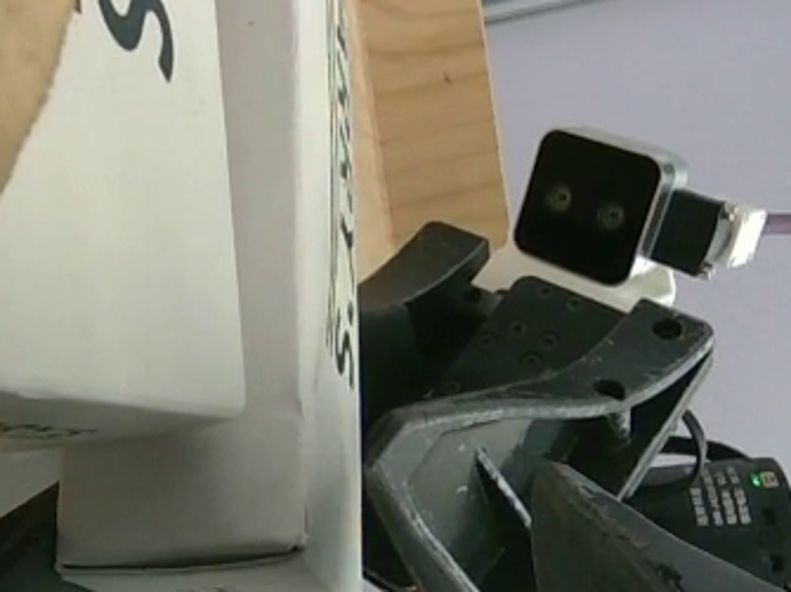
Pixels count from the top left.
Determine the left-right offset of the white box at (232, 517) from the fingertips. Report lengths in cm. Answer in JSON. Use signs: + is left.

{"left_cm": 1.0}

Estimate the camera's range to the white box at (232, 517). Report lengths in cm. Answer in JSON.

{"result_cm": 10.8}

